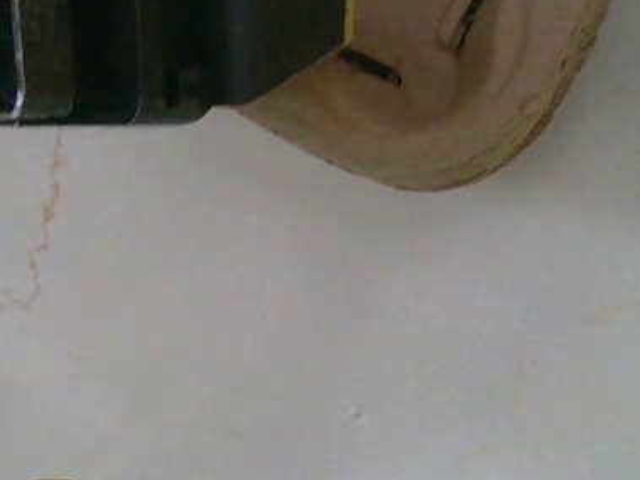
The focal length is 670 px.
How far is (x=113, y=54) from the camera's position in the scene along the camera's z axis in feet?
0.356

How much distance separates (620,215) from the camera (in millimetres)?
224

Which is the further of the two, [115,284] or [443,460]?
[115,284]

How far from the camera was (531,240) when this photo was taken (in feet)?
0.759

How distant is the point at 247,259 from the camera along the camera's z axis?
26.3 cm

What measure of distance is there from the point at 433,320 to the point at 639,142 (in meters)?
0.088

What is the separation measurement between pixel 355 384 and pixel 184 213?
98mm

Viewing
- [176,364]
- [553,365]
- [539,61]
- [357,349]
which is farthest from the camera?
[176,364]

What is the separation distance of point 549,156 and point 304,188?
0.287ft

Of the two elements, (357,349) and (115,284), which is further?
(115,284)

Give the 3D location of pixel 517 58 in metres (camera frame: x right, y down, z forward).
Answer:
(0.044, -0.041, 0.155)

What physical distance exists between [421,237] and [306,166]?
0.052 m

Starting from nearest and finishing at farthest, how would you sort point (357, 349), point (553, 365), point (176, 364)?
point (553, 365) < point (357, 349) < point (176, 364)

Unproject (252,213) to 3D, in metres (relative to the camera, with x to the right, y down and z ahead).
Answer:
(-0.027, -0.010, 0.264)

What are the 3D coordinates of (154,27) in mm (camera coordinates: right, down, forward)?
(-27, -34, 106)

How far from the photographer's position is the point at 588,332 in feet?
0.735

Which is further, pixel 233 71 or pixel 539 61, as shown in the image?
pixel 539 61

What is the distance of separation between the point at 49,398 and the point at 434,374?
173 millimetres

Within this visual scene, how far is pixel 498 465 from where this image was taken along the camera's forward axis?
0.229 meters

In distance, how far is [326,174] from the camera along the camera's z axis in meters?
0.255

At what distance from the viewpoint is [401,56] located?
20.5 centimetres

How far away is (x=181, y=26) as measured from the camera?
0.114m
